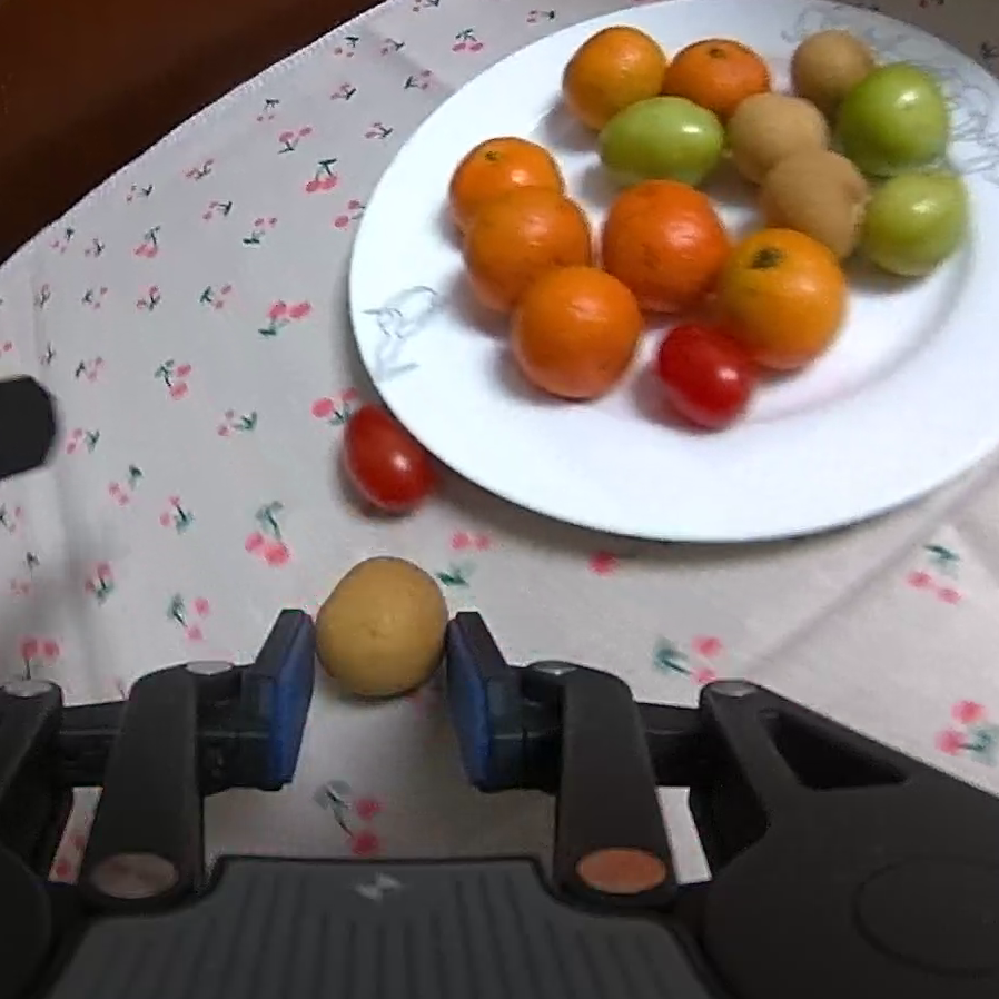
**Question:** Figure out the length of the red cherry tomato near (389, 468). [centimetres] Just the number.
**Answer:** 2.6

